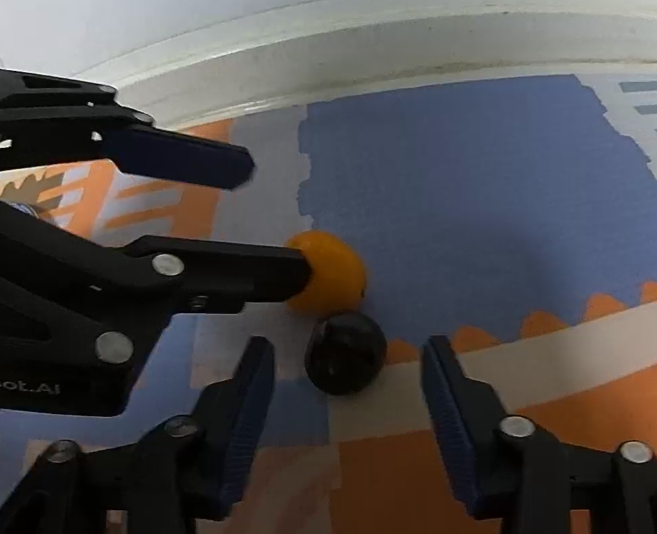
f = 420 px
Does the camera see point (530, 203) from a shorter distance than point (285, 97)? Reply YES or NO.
YES
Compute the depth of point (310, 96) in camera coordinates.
Looking through the camera, point (310, 96) is about 262 mm away.
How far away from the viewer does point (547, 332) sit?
The camera sees point (547, 332) at a depth of 137 mm.
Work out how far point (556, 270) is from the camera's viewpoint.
The distance between the camera and point (556, 270) comes out to 152 mm.
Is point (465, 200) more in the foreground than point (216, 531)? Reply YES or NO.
NO
